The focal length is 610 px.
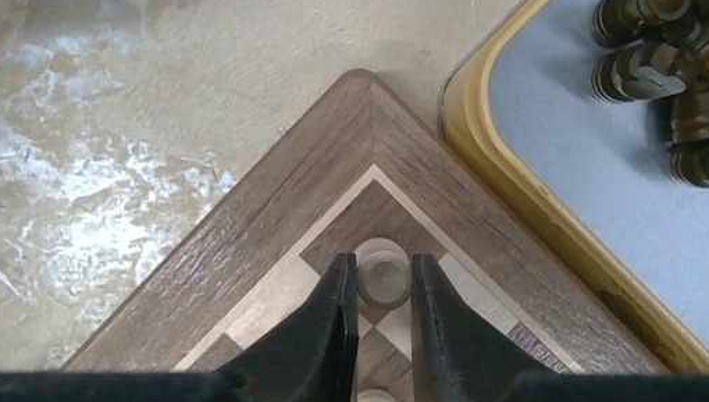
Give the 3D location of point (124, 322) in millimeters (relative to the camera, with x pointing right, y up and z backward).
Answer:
(-65, -34, -174)

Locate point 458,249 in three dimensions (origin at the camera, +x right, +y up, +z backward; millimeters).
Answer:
(30, -14, -174)

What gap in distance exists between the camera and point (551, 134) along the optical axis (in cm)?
19.5

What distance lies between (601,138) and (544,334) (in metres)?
0.068

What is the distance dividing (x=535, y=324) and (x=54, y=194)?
0.154 meters

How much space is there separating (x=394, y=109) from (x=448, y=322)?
8.7cm

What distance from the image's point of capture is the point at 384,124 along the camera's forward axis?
171 millimetres

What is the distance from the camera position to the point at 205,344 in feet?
0.573

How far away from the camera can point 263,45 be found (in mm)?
194

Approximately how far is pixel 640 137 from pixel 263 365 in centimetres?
16.3

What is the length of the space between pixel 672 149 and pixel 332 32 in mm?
119

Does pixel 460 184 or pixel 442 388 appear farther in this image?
pixel 460 184

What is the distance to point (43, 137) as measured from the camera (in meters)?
0.195

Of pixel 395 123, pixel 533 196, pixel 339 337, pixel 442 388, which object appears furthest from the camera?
pixel 395 123

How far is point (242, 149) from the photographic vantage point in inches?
7.71

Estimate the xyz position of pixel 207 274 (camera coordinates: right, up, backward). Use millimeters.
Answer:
(-41, -21, -174)

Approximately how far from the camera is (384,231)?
0.569 ft

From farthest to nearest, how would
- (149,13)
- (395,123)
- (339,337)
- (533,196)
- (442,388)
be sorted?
(149,13), (395,123), (533,196), (339,337), (442,388)

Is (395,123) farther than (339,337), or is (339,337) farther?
(395,123)

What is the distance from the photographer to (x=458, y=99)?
165 mm

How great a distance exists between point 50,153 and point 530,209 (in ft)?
0.485

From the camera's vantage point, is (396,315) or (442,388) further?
(396,315)

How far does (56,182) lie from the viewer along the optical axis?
19.6 cm
